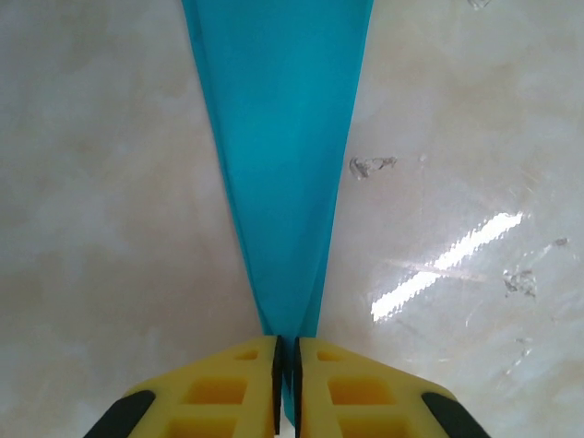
<question>Checking: how far is the paper at (282, 136) from my camera right now?
(A) 4in
(B) 3in
(C) 5in</question>
<answer>A</answer>
<question>From the camera's viewpoint, is the surface at (289, 63) closer in than the surface at (387, 397)?
(A) Yes
(B) No</question>
<answer>B</answer>
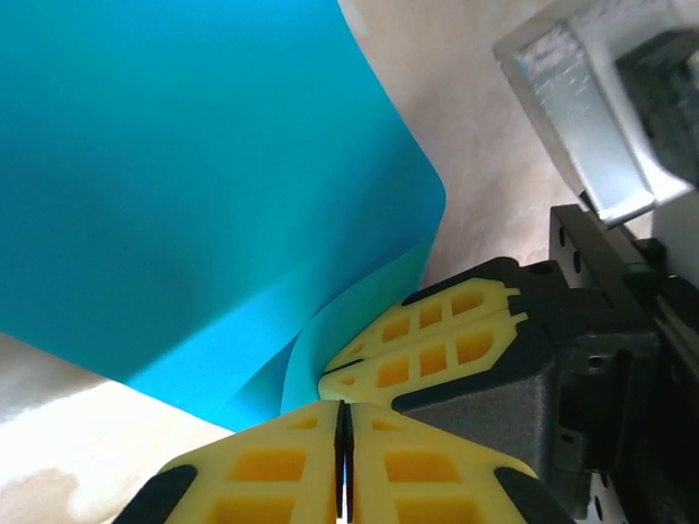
<question>Checking: how far is the paper at (198, 186) from my camera right now?
(A) 4in
(B) 6in
(C) 2in</question>
<answer>A</answer>
<question>From the camera's viewpoint, is the surface at (153, 179) closer in than the surface at (312, 390)?
(A) Yes
(B) No</question>
<answer>A</answer>
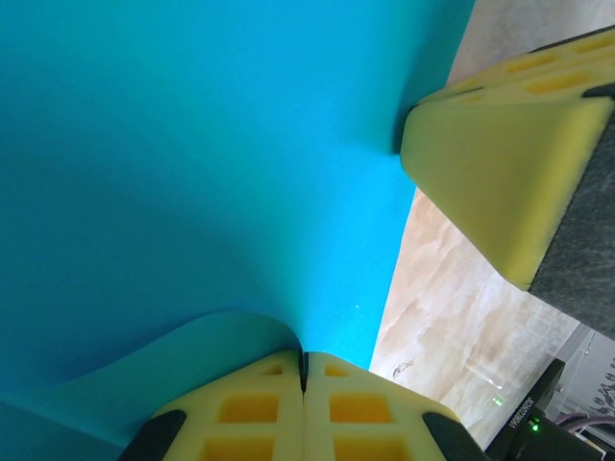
<question>Checking: how far is the surface at (327, 110) from my camera right now?
(A) 3in
(B) 6in</question>
<answer>A</answer>
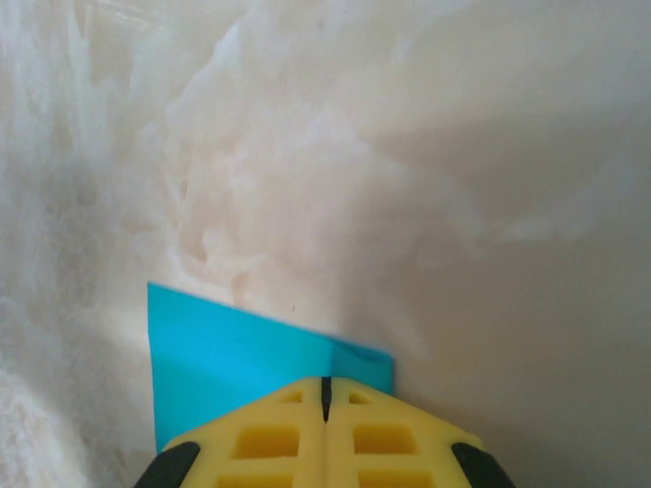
<question>Checking: how far is the sheet at (235, 357) from my camera right now?
(A) 11in
(B) 7in
(C) 5in</question>
<answer>C</answer>
